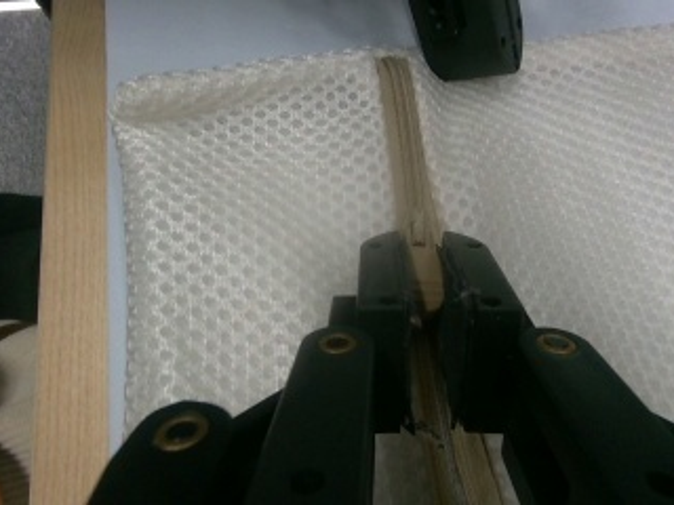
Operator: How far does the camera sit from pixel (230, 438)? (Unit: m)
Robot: About 0.059 m
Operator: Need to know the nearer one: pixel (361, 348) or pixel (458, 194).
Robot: Pixel (361, 348)
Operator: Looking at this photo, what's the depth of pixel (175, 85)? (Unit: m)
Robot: About 0.127 m
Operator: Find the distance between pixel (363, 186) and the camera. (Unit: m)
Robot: About 0.112 m
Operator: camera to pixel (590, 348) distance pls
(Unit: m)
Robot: About 0.065 m
